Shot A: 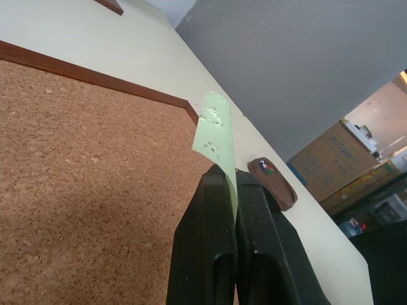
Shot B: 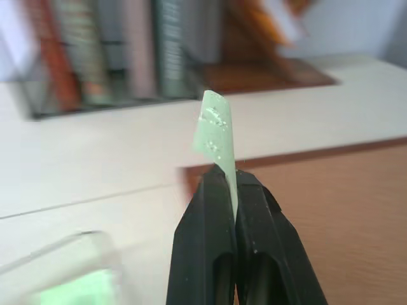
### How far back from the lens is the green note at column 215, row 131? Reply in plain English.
9.2 centimetres or so.

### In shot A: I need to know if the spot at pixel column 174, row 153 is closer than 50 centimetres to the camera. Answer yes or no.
yes

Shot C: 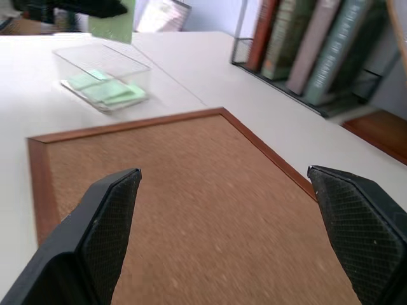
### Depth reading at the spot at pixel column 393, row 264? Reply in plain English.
It's 5.8 centimetres away.

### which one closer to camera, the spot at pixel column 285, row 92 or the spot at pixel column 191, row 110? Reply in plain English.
the spot at pixel column 191, row 110

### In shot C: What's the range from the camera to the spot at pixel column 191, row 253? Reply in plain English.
That's 21.6 centimetres.

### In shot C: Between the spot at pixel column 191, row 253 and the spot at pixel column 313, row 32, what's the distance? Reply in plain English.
Close to 51.1 centimetres.

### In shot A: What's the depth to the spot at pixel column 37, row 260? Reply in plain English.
The spot at pixel column 37, row 260 sits about 9.9 centimetres away.

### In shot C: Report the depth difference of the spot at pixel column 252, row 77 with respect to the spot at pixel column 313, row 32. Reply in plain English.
The gap is 10.6 centimetres.

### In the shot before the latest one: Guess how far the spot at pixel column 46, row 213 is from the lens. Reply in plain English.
Its depth is about 27.6 centimetres.

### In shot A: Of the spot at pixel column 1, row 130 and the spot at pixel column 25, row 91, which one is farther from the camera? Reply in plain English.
The spot at pixel column 25, row 91, it's more distant.

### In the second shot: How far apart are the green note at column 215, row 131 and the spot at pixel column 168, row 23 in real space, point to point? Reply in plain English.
Somewhere around 40.0 centimetres.

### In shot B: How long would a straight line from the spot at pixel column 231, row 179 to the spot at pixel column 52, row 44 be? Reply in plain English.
Approximately 43.6 centimetres.

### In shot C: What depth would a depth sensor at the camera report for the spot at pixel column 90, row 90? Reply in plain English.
About 43.3 centimetres.

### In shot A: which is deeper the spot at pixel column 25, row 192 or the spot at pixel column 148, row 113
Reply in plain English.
I'd go with the spot at pixel column 148, row 113.

